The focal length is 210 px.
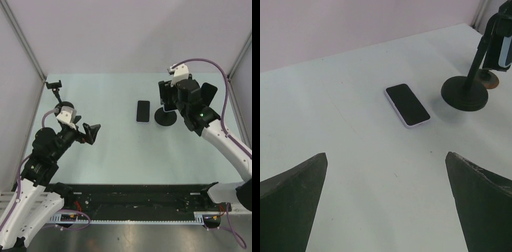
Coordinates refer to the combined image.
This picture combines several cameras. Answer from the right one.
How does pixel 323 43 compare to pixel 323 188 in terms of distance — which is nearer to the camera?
pixel 323 188

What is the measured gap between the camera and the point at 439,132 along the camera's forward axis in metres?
0.52

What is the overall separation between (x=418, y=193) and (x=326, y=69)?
1.482 ft

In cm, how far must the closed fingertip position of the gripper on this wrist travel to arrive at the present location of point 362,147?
33.4

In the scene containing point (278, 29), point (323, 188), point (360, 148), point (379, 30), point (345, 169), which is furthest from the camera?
point (379, 30)

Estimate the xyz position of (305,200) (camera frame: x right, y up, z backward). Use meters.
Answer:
(-0.043, -0.041, -0.111)

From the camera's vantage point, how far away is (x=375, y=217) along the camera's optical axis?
388 mm

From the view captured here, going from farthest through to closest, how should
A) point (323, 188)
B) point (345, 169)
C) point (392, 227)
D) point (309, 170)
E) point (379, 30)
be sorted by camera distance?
point (379, 30)
point (345, 169)
point (323, 188)
point (392, 227)
point (309, 170)

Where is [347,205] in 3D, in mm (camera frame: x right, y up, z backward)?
(-75, -154, -398)

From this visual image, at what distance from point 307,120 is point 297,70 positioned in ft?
0.67

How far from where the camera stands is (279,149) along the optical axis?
0.46 m

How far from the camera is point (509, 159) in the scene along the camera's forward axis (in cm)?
48.3

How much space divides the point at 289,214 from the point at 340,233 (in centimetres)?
31.7

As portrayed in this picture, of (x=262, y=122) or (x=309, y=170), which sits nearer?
(x=309, y=170)

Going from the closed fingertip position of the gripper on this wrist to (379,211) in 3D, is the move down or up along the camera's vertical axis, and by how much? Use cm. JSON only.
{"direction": "down", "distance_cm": 14.7}

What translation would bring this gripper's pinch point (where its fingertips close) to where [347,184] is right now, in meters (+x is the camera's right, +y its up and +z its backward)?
(-0.079, -0.103, -0.272)

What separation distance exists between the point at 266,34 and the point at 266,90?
14.5cm

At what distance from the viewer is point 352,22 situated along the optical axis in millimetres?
636

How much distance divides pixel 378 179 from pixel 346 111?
0.20 metres

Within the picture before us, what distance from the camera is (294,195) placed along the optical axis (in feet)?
0.32

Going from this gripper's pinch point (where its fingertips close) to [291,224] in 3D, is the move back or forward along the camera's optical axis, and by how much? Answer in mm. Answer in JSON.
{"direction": "back", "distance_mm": 55}

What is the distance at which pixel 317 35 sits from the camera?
2.007ft

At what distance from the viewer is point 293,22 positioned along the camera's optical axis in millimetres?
553

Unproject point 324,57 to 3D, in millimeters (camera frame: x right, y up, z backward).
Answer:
(-199, 222, -666)

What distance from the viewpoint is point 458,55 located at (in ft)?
2.38

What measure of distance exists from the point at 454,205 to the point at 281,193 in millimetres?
395

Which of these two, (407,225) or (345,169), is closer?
(407,225)
